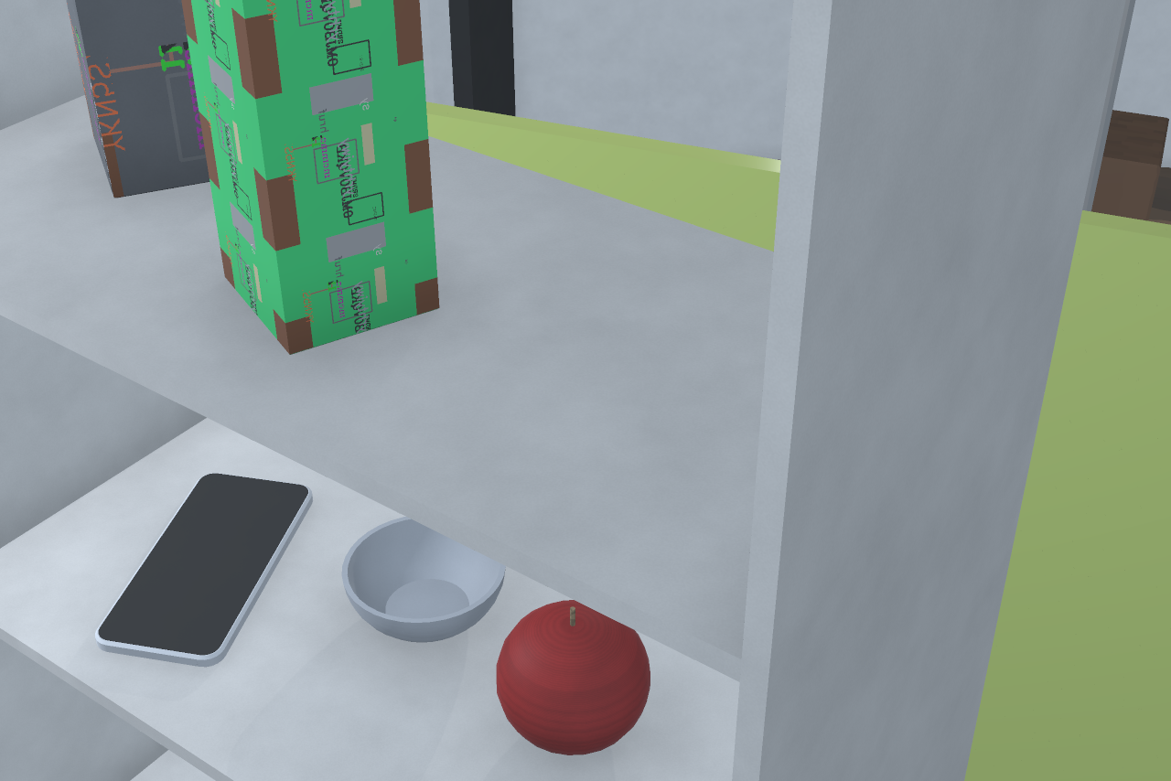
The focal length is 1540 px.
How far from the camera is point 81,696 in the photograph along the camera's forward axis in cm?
97.8

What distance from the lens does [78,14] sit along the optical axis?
67.2cm

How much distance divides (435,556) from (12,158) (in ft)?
0.994

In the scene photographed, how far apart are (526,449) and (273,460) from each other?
42.1 centimetres

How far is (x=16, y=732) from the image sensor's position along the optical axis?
0.941m

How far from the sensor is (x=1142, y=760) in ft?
4.278

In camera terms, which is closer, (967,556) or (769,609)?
(769,609)

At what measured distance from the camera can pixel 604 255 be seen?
68.0 centimetres

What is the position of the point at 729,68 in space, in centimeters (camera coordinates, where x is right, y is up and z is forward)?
(33.5, 75.1, 358.0)

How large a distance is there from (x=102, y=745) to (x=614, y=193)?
1.787ft

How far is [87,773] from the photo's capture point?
1.007 m

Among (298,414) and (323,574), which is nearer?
(298,414)

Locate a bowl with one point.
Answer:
[419,582]

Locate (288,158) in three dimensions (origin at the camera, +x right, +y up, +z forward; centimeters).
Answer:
(-11.0, 8.6, 57.0)

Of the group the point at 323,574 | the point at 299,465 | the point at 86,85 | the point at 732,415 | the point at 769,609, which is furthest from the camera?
the point at 299,465

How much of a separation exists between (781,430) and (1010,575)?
2.924 ft

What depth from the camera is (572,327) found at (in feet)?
2.072

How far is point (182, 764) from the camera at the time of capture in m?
1.057
